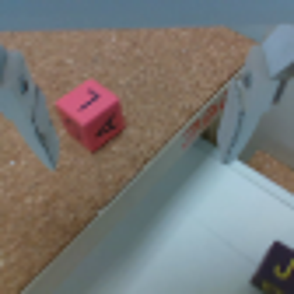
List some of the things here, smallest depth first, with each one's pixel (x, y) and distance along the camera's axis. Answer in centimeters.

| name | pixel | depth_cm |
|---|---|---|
| pink letter cube | [89, 113] | 26.6 |
| black letter cube | [274, 274] | 31.7 |

